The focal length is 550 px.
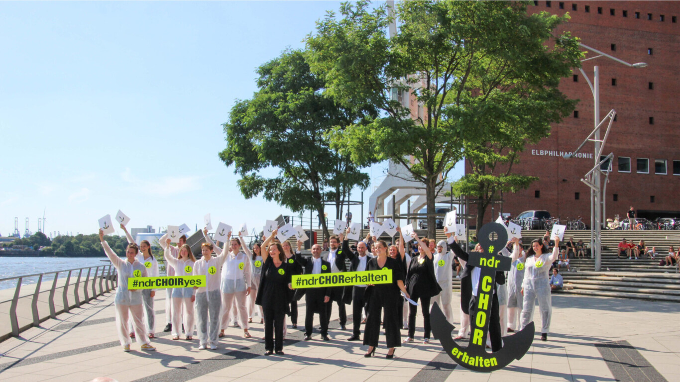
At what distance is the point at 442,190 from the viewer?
3766cm

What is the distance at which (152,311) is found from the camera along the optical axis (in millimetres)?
10344

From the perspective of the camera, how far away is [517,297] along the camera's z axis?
10.6m

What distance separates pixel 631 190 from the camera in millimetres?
48500

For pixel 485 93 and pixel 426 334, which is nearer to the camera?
pixel 426 334

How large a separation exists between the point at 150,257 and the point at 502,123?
13939mm

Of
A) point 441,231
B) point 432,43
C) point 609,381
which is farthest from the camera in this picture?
point 441,231

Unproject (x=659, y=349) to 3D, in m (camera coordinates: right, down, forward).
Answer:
(5.34, 2.66, 9.27)

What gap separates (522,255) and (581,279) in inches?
501

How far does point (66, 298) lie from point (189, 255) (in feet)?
23.4

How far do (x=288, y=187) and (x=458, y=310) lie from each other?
53.3ft

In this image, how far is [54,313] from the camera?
13828 mm

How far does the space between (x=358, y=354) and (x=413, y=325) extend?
5.61ft

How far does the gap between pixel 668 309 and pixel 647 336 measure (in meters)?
6.00

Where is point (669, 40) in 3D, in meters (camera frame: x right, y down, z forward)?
(30.34, -13.92, 51.03)

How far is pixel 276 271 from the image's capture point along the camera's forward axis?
9062mm

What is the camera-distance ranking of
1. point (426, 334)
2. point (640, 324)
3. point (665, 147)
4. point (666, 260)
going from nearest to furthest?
point (426, 334) < point (640, 324) < point (666, 260) < point (665, 147)

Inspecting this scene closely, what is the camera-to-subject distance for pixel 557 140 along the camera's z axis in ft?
154

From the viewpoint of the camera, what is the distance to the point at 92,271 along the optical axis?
20812 mm

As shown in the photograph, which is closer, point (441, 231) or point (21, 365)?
point (21, 365)

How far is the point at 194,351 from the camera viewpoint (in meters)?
9.15

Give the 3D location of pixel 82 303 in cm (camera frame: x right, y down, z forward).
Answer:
(-797, 349, 1716)
